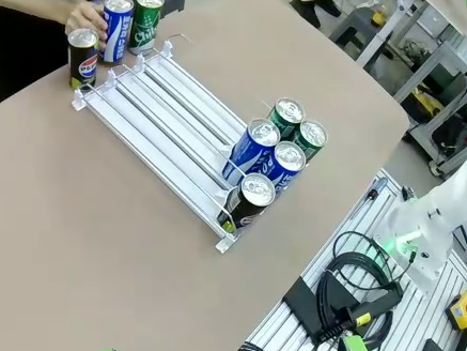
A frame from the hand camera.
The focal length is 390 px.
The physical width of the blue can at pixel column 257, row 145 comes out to 48 millimeters.
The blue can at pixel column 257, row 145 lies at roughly 552 millimeters from the camera.
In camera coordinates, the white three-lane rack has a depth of 689 millimeters.
